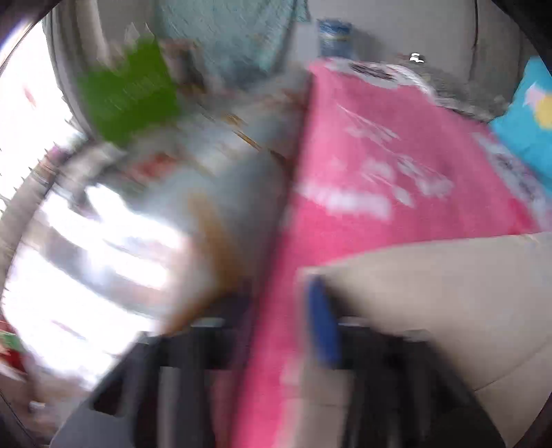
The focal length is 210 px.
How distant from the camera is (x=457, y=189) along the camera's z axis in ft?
0.518

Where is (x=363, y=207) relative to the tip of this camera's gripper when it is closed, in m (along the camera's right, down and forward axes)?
(0.068, -0.053, 0.033)

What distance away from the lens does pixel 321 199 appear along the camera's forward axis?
0.182 meters

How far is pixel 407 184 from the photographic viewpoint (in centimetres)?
16.7

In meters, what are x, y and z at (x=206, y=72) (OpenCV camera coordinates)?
(-0.649, -1.419, 1.464)

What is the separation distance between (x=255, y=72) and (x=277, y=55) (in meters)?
0.258

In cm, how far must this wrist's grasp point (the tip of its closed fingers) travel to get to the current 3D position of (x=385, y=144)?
18.0

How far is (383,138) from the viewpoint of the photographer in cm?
19.7

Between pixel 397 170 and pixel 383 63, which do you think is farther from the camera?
pixel 383 63

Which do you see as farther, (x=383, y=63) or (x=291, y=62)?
(x=291, y=62)

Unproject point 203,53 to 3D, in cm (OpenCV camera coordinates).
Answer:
(-67.0, -155.5, 132.4)

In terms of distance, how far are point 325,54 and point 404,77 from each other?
4.271 ft

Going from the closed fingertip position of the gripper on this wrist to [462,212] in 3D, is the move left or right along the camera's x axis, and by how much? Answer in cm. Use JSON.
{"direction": "right", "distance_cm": 17.0}

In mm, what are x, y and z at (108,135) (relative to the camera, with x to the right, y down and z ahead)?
(-459, -254, 401)

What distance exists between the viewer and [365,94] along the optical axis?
26.2 cm

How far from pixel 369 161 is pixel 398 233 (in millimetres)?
82

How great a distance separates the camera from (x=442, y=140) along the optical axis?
0.203 metres

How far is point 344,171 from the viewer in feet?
0.621

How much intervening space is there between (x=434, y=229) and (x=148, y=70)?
61.9cm

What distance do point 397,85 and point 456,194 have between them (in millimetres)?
334

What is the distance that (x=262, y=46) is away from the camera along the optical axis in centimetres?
134.0

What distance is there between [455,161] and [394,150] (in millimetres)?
87

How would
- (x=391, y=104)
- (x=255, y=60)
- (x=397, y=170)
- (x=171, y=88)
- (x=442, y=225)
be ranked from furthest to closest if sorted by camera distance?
(x=255, y=60) → (x=171, y=88) → (x=391, y=104) → (x=397, y=170) → (x=442, y=225)

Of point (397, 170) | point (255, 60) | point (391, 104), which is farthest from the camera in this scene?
point (255, 60)

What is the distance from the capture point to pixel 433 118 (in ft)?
0.809
